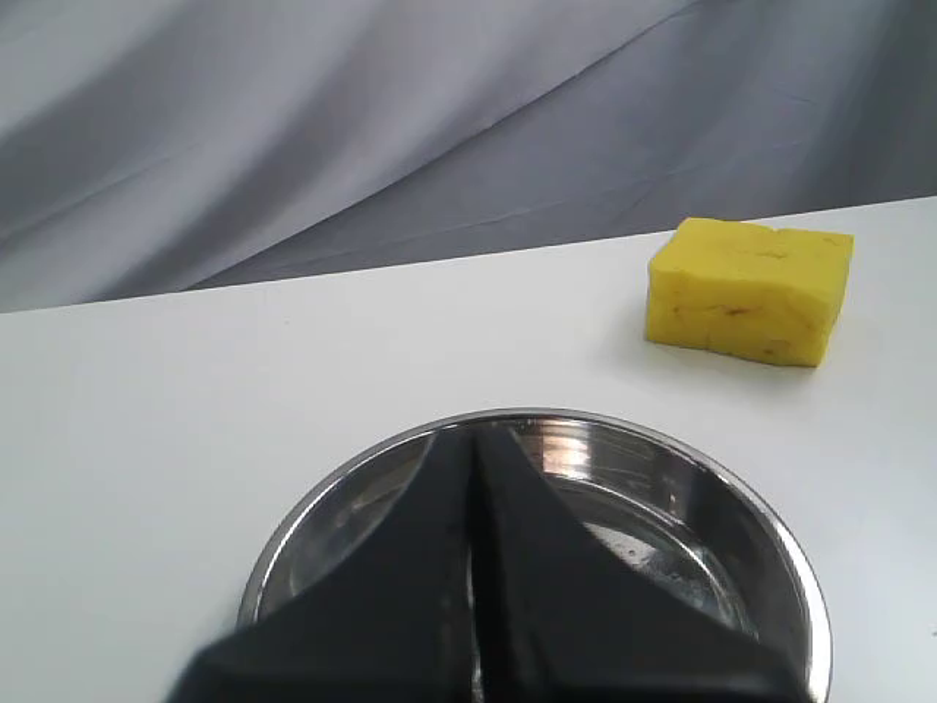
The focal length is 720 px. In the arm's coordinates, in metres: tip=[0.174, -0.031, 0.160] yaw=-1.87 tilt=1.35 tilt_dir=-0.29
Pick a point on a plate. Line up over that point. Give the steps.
Plate: at (315, 497)
Where the gripper would land: below the image
Offset right in the image ≈ -0.088 m
Offset up in the image ≈ 0.170 m
Image right, in the arm's axes = (cos(yaw), sin(yaw)) = (cos(-1.87), sin(-1.87)) = (-0.295, -0.956)
Image up, in the arm's axes = (-sin(yaw), cos(yaw)) = (0.956, -0.295)
Move = offset right × image right + offset up × image up = -0.088 × (-0.295, -0.956) + 0.170 × (0.956, -0.295) = (0.188, 0.034) m
Target = tip + move = (0.174, -0.031) + (0.188, 0.034) = (0.362, 0.003) m
Distance to move = √(0.188² + 0.034²) = 0.191 m
Lined up before moving (within 0.02 m)? 0.191 ≥ 0.02, so no
